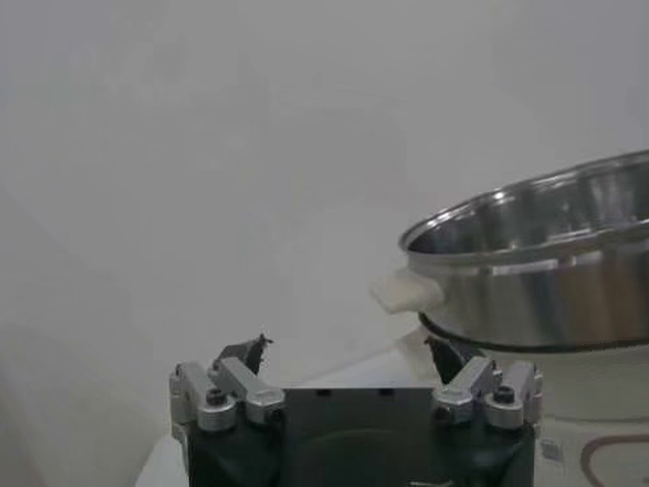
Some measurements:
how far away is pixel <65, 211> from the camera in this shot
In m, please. 0.590 meters
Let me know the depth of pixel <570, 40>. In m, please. 0.645 meters
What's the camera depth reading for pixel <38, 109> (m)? 0.566 meters
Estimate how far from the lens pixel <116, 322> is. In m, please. 0.623 meters
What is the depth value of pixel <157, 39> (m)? 0.571 meters
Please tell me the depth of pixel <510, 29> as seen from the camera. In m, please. 0.631 meters
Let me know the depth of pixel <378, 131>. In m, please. 0.628 meters
